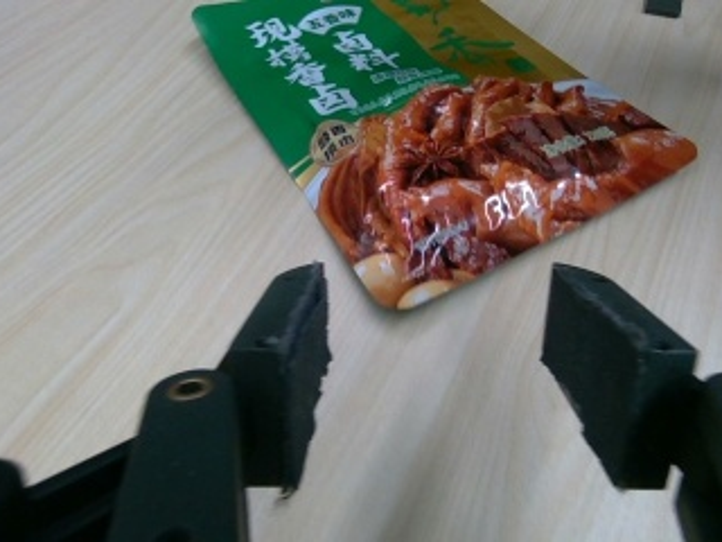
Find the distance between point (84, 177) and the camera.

234 millimeters.

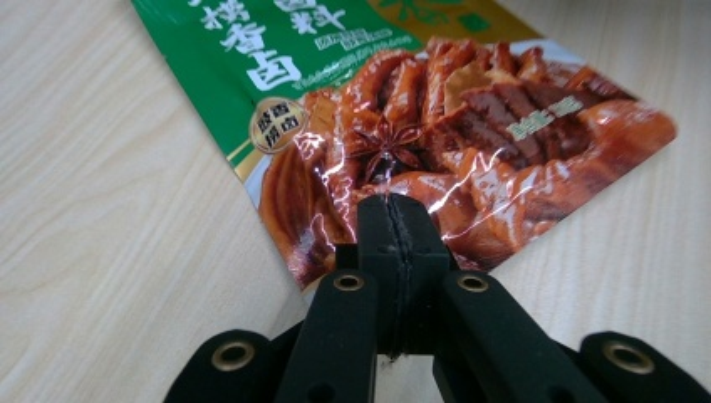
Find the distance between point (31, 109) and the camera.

163 millimeters.

